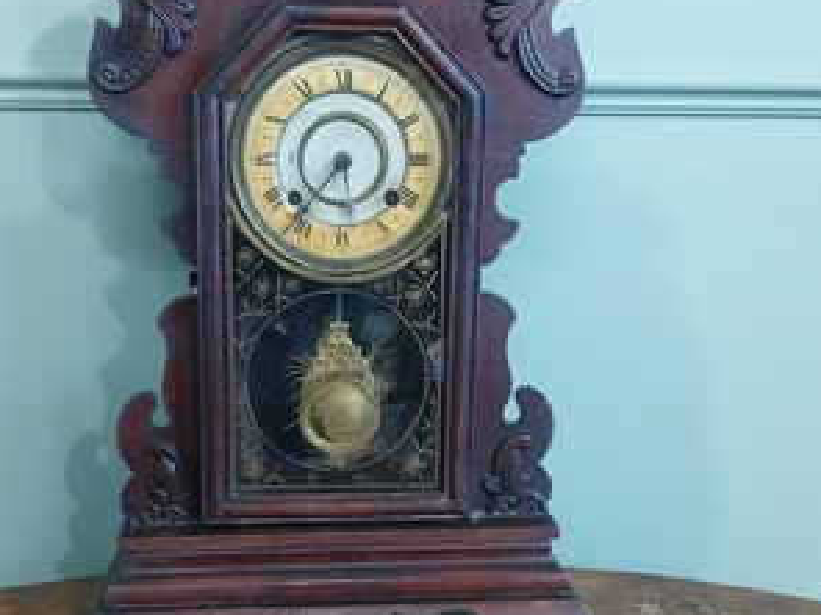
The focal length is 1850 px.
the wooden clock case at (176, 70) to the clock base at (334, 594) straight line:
337 mm
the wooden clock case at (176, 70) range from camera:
1126 mm
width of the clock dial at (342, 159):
143 mm
